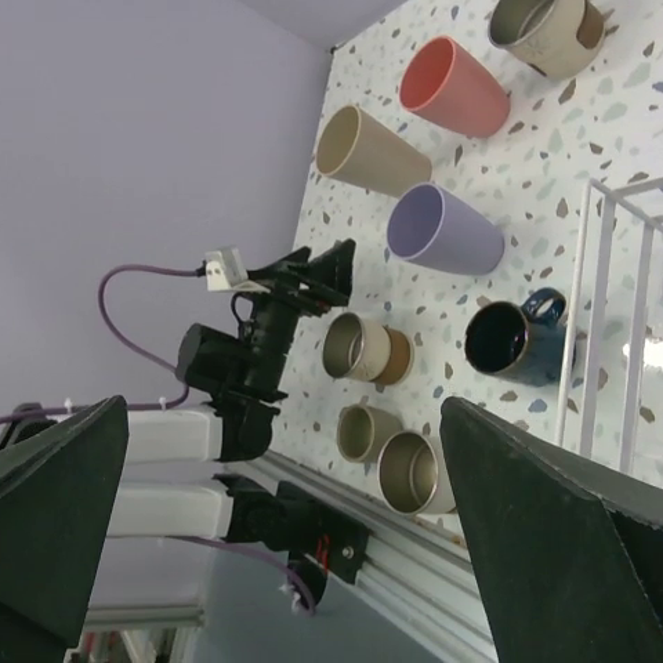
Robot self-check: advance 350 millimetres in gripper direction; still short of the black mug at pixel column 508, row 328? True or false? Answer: False
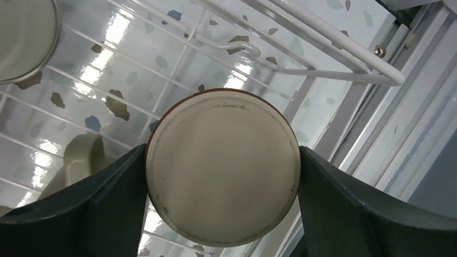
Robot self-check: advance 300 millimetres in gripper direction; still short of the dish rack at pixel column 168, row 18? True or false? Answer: False
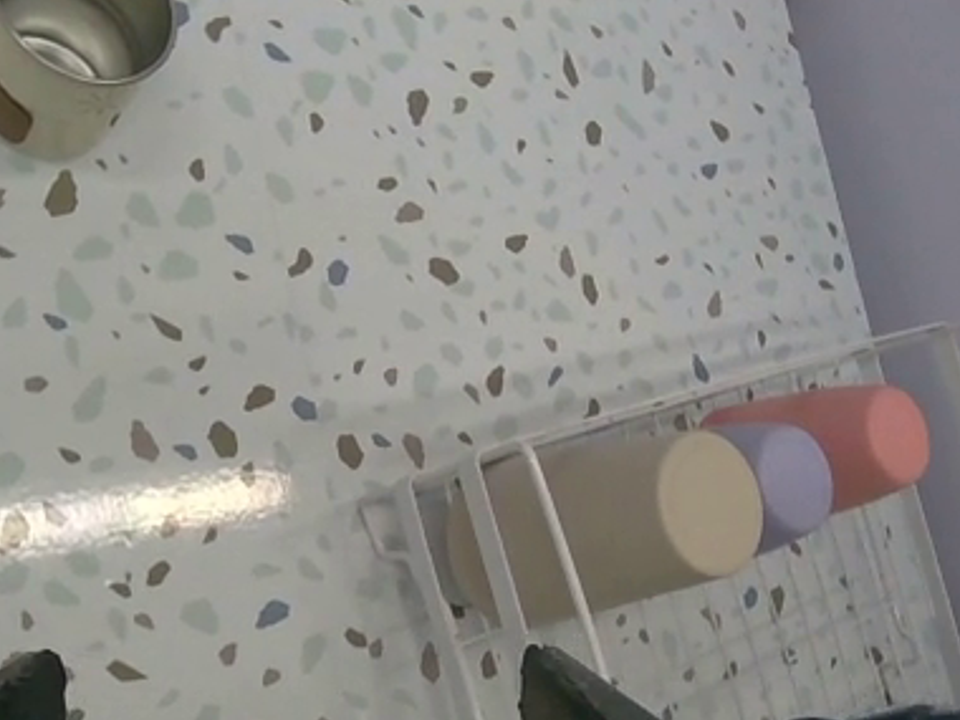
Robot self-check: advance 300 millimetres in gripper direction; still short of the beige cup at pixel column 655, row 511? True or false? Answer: False
